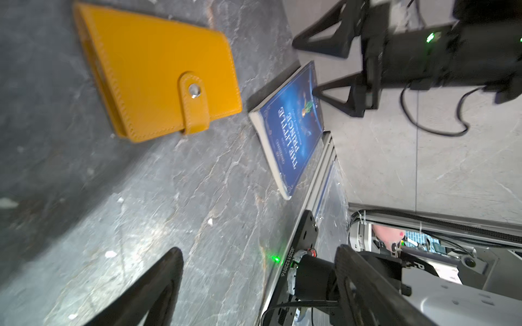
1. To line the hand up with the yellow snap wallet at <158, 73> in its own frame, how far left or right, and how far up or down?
Left 0.071 meters / up 0.078 meters
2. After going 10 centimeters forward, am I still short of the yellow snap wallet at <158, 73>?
No
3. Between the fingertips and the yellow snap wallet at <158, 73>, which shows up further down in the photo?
The fingertips
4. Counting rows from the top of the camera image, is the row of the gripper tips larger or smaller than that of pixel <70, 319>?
Smaller
